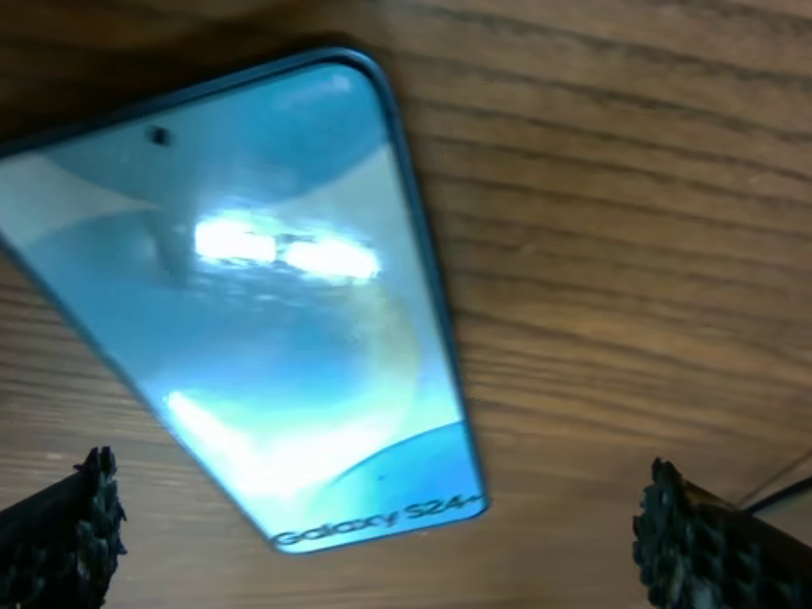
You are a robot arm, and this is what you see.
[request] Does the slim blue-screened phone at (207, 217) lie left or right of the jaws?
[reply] left
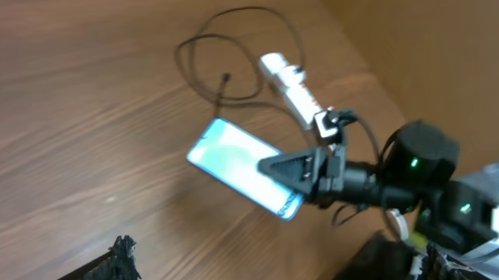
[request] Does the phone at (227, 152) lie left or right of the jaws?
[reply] left
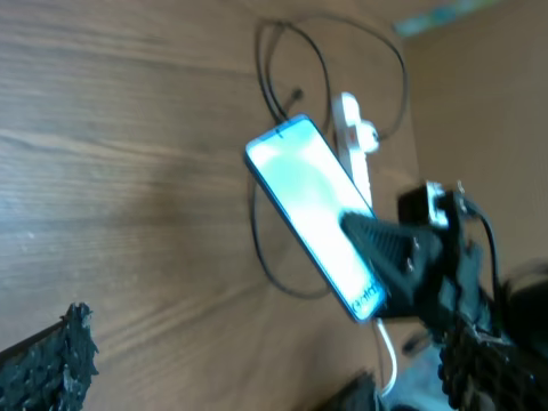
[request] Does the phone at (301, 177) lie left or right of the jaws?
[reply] right
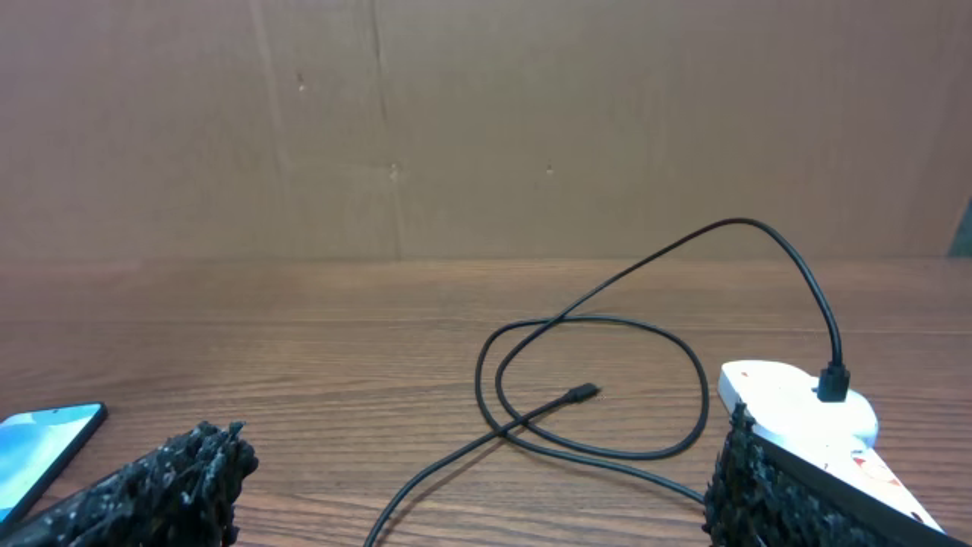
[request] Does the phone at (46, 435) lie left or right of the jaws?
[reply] left
